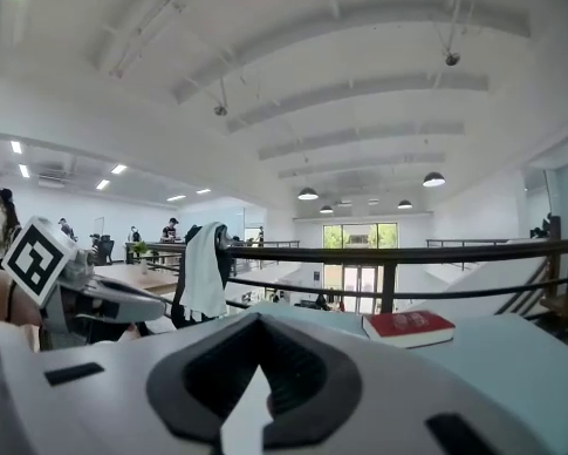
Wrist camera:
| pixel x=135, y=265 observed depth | 1.61 metres |
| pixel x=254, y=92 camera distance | 2.78 metres |
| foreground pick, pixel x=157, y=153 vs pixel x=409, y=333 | Pixel x=409, y=333 |
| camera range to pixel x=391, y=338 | 0.41 metres |
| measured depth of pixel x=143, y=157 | 2.36 metres |
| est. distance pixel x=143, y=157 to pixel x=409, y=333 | 3.67 metres |
